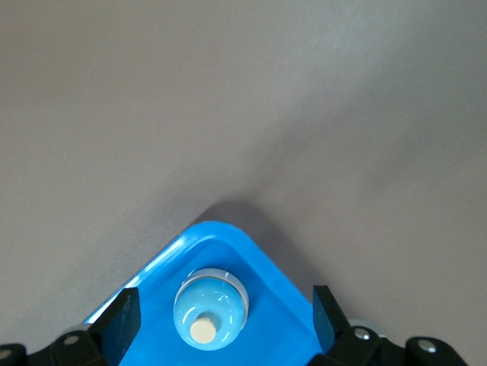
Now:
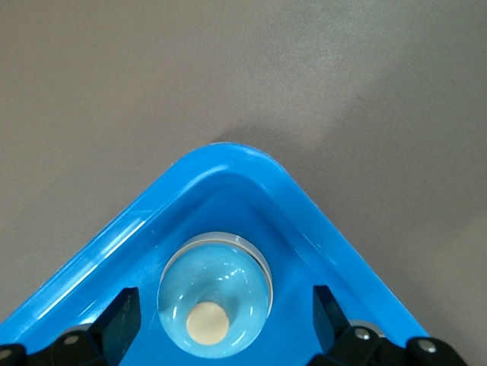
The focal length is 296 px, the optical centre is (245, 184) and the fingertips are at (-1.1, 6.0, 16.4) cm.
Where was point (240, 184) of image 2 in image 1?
[226, 242]
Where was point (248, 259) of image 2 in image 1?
[230, 289]
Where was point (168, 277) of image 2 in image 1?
[179, 300]
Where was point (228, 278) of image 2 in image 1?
[217, 301]
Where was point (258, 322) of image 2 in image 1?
[236, 328]
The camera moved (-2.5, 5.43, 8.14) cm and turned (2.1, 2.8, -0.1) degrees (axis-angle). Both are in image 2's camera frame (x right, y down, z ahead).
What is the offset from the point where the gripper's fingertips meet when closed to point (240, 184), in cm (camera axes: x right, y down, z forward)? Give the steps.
Match in image 1: (226, 242)
Lens distortion: small
With the camera's turn undone = (226, 242) rotated by (-2.1, -2.8, 0.1) degrees = (211, 254)
Disparity in y = 254 − 184 = 70 px
Pixels from centre = 254 − 184 = 70 px
Depth = (focal length × move down − pixels from centre × move ahead) ÷ disparity = (296 × 5.43 − 70 × 8.14) ÷ 70 = (1607.28 − 569.8) ÷ 70 = 1037.48 ÷ 70 = 14.8 cm
Right of the camera = (x − centre x) × depth ÷ focal length = (240 − 245) × 14.8 ÷ 296 = -0.2 cm
Down from the camera = (y − centre y) × depth ÷ focal length = (184 − 184) × 14.8 ÷ 296 = 0.0 cm
Offset = (right, down, depth) − fingertips = (-0.2, 0.0, 14.8) − (-1.1, 6.0, 16.4) = (0.9, -6.0, -1.6) cm
Between the fingers? no
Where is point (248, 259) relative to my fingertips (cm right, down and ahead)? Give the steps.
Match in image 1: (230, 289)
Lens distortion: small
With the camera's turn undone = (230, 289) rotated by (-2.1, -2.8, 0.1) degrees = (215, 302)
Disparity in y = 302 − 259 = 43 px
Pixels from centre = 302 − 184 = 118 px
Depth = (focal length × move down − pixels from centre × move ahead) ÷ disparity = (296 × 5.43 − 118 × 8.14) ÷ 43 = (1607.28 − 960.52) ÷ 43 = 646.76 ÷ 43 = 15.0 cm
Right of the camera = (x − centre x) × depth ÷ focal length = (248 − 245) × 15.0 ÷ 296 = 0.2 cm
Down from the camera = (y − centre y) × depth ÷ focal length = (259 − 184) × 15.0 ÷ 296 = 3.8 cm
Offset = (right, down, depth) − fingertips = (0.2, 3.8, 15.0) − (-1.1, 6.0, 16.4) = (1.3, -2.2, -1.4) cm
Between the fingers? no
